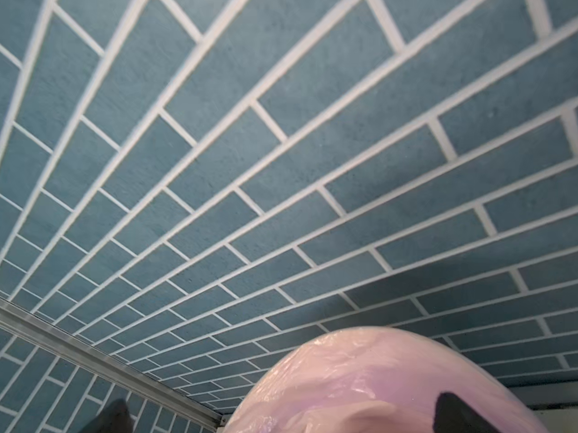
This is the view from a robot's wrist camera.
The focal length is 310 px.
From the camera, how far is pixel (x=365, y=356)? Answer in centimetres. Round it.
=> 24 cm.
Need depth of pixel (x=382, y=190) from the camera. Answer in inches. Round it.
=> 10 in.
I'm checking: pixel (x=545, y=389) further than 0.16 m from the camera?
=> Yes.
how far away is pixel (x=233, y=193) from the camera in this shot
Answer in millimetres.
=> 278 mm.
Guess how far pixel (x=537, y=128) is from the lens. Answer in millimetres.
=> 201 mm.
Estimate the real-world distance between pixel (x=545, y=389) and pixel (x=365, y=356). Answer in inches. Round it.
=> 12 in.
